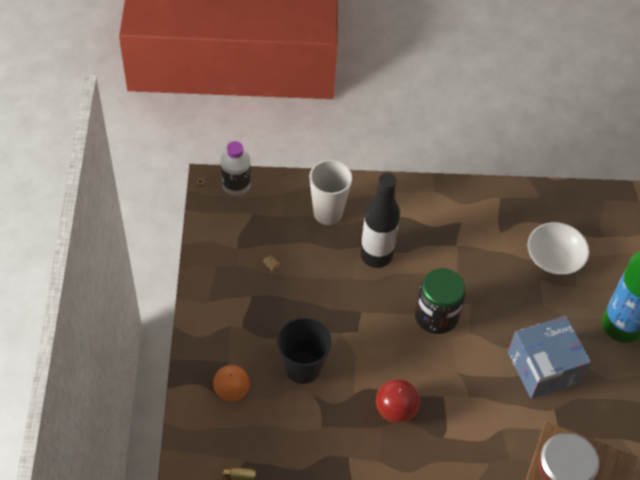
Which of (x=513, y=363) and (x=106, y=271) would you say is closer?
(x=513, y=363)

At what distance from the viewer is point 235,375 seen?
1949 millimetres

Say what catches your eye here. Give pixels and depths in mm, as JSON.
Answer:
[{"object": "bottle", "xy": [381, 224], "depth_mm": 2020}, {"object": "plug", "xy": [239, 474], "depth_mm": 1893}]

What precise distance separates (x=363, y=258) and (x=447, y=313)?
0.21 metres

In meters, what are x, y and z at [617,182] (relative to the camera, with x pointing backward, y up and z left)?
(-2.263, 0.110, -0.571)

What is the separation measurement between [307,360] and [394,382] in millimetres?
168

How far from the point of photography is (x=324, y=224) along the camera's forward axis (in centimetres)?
218.5

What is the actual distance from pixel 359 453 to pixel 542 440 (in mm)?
319

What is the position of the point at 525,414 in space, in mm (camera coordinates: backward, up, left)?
(-1990, -294, -347)

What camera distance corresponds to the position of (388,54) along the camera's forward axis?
130.63 inches

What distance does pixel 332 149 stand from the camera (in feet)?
10.26

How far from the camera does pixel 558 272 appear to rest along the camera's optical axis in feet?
6.99

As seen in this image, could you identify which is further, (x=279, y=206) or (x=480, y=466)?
(x=279, y=206)

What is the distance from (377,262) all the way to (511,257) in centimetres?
25.1

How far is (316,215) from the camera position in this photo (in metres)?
2.17

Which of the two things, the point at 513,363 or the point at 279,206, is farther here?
the point at 279,206

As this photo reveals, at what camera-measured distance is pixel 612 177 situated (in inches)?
122.51

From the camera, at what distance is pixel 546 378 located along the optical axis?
6.400ft
